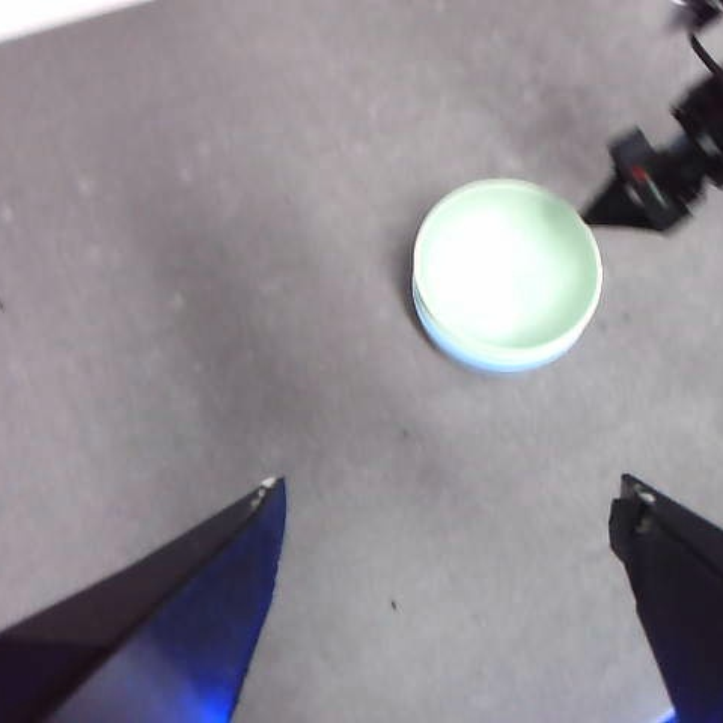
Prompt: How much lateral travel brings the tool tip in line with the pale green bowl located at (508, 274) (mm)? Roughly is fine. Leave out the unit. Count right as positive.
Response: +47

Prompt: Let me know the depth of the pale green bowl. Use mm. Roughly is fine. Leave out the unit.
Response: 561

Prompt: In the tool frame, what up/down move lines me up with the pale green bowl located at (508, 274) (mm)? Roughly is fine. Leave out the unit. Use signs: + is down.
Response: +57

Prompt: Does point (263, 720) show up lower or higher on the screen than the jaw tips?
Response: lower

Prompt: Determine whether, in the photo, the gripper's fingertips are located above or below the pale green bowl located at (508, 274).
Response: below

